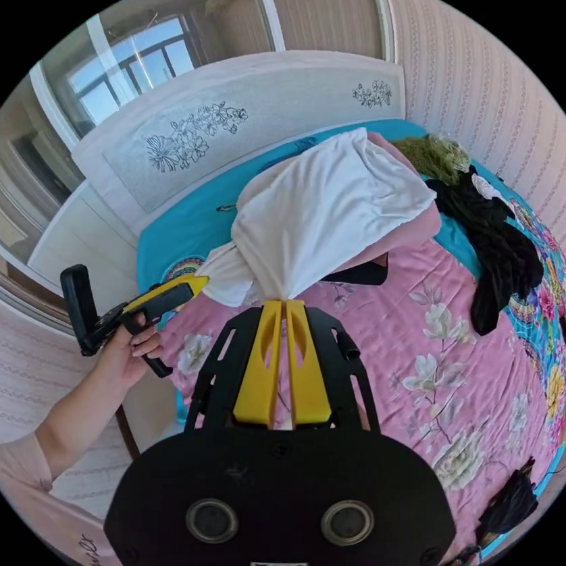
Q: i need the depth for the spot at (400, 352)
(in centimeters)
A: 29.9 centimeters
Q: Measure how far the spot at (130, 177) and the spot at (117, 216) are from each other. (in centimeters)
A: 14.6 centimeters
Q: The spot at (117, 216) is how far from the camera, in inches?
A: 19.3 inches
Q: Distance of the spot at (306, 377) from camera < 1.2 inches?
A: nope
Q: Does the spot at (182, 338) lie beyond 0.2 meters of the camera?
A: yep
